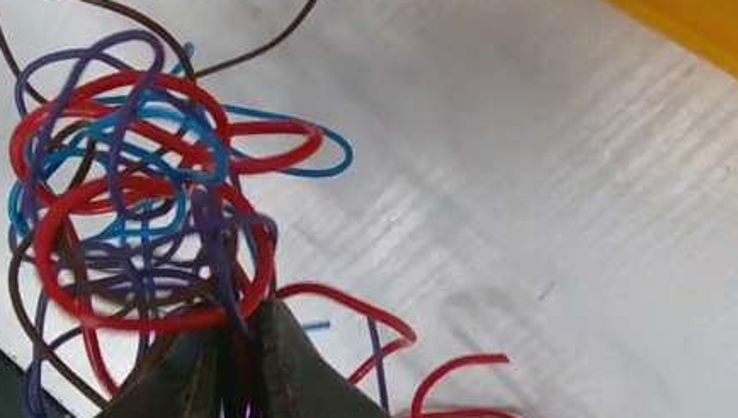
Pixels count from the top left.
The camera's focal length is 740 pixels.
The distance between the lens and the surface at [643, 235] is 8.4in.
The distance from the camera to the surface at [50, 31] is 8.9in.
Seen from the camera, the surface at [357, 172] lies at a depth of 8.7in.
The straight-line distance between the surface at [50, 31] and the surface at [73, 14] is 0.4in.
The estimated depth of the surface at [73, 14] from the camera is 8.8in.
